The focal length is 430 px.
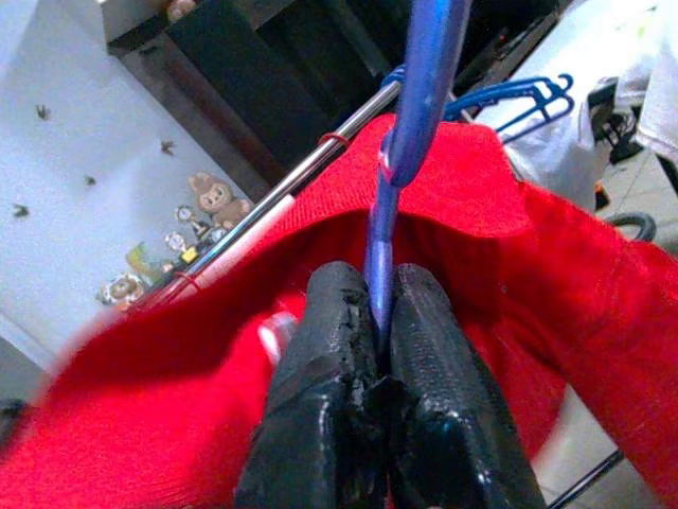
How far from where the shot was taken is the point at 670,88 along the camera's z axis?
1.654 ft

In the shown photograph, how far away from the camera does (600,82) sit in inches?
22.94

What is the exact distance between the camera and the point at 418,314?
7.2 cm

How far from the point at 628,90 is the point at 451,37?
0.63 m

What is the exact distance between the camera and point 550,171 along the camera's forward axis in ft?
2.14

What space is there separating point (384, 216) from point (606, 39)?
2.565 ft

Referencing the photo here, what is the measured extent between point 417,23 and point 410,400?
0.05 meters

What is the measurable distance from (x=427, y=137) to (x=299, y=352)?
0.128 feet

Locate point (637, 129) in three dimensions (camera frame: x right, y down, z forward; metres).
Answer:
(0.379, -0.152, 0.540)

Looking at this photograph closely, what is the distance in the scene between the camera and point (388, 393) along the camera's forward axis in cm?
6.2

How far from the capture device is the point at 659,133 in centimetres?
52.7

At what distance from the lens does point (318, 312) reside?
71 mm

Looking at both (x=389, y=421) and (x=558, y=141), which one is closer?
(x=389, y=421)

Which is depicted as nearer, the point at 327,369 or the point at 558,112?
the point at 327,369

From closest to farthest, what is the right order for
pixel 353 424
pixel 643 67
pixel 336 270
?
pixel 353 424
pixel 336 270
pixel 643 67

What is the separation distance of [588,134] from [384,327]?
666 mm

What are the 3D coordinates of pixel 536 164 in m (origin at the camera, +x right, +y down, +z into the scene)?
(0.309, -0.132, 0.664)

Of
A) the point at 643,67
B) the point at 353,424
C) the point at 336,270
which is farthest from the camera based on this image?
the point at 643,67

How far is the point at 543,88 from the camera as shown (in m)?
0.54

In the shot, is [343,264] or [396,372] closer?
[396,372]

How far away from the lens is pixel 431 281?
8.5 centimetres

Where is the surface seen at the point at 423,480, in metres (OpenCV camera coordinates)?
(0.011, 0.031, 0.057)
